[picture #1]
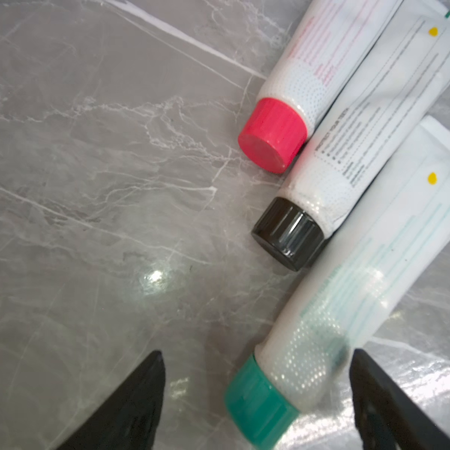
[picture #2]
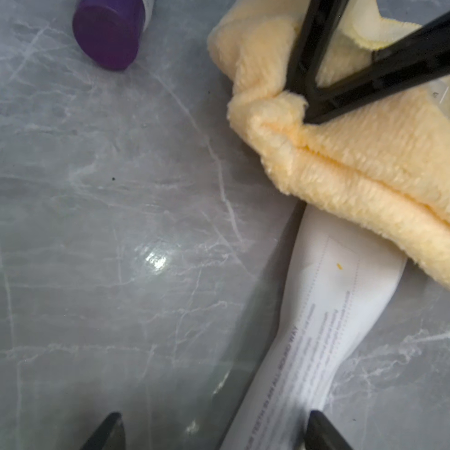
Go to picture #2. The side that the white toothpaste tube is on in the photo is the right.
